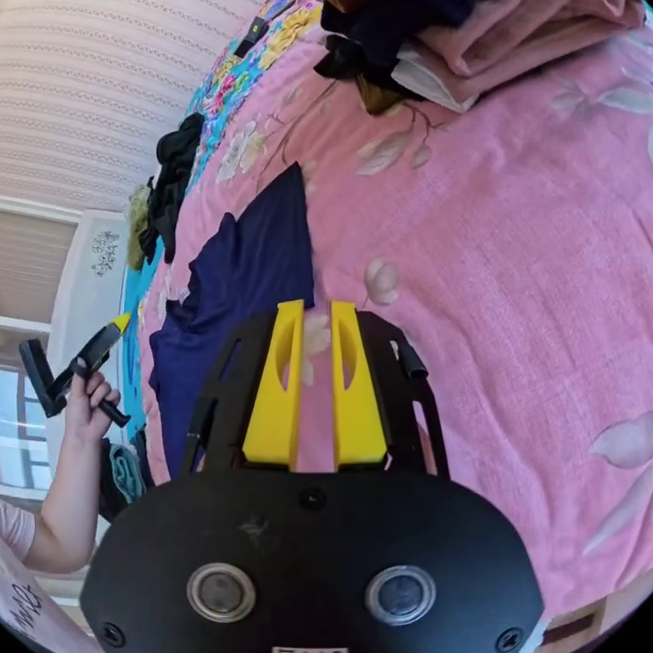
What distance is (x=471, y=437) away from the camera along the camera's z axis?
114 millimetres

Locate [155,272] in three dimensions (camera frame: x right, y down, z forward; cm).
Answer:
(-56.1, -16.8, 68.7)

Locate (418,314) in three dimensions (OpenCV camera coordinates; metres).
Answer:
(0.053, -0.007, 0.140)

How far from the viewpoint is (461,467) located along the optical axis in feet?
0.38

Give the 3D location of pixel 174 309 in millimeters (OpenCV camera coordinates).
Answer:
(-306, -29, 444)

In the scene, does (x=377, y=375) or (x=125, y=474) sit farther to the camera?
(x=125, y=474)

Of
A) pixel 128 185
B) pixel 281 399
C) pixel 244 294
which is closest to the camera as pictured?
pixel 281 399

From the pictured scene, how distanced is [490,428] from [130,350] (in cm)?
139.7

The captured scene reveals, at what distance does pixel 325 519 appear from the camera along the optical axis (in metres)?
0.04

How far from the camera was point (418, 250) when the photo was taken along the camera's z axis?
14.1 cm

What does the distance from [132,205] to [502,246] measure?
4.630 ft

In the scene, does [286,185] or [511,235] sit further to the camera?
[286,185]

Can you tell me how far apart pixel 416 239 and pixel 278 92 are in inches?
13.25

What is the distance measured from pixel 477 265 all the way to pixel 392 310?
0.06 metres

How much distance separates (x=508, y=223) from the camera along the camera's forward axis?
105 millimetres

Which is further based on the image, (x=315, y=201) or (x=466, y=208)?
(x=315, y=201)

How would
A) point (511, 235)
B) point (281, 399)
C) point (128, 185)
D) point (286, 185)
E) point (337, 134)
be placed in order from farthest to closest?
point (128, 185), point (286, 185), point (337, 134), point (511, 235), point (281, 399)

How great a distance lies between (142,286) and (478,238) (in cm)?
115.4

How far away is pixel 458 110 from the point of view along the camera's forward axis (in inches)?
4.53

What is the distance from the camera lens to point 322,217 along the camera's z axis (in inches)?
7.82

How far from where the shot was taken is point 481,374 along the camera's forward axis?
0.11m

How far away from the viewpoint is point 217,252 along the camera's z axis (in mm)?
310

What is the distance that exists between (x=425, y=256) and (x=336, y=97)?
0.669 ft
